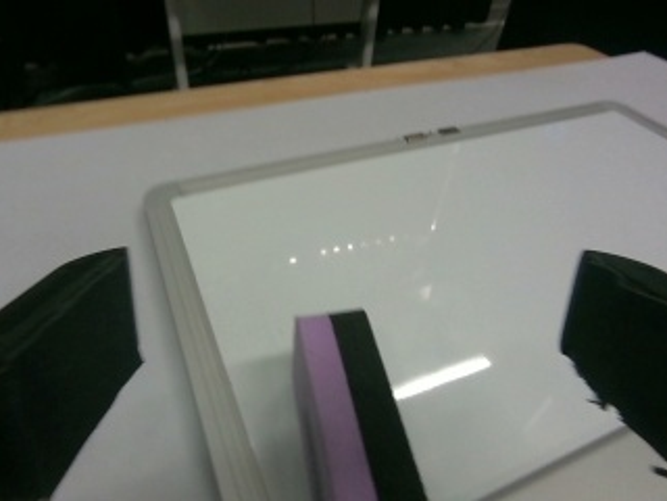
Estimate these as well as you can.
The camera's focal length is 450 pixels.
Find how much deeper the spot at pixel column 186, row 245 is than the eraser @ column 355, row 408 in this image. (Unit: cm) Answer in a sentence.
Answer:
Compared with the eraser @ column 355, row 408, the spot at pixel column 186, row 245 is farther from the lens by 12.2 centimetres.
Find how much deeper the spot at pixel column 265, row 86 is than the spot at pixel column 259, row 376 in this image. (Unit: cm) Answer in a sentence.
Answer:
Compared with the spot at pixel column 259, row 376, the spot at pixel column 265, row 86 is farther from the lens by 27.8 centimetres.
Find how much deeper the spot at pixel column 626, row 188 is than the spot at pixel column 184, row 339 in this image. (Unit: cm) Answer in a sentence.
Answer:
Compared with the spot at pixel column 184, row 339, the spot at pixel column 626, row 188 is farther from the lens by 13.2 centimetres.
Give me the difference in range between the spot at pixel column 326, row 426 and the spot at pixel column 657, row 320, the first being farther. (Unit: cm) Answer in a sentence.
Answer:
Relative to the spot at pixel column 657, row 320, the spot at pixel column 326, row 426 is further back by 7.0 centimetres.
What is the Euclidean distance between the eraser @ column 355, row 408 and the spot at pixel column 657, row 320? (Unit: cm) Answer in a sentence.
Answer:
The real-world distance between the eraser @ column 355, row 408 and the spot at pixel column 657, row 320 is approximately 9.5 centimetres.
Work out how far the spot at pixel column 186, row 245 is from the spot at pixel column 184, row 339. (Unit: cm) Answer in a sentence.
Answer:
In the real scene, the spot at pixel column 186, row 245 and the spot at pixel column 184, row 339 are separated by 7.0 centimetres, point to point.
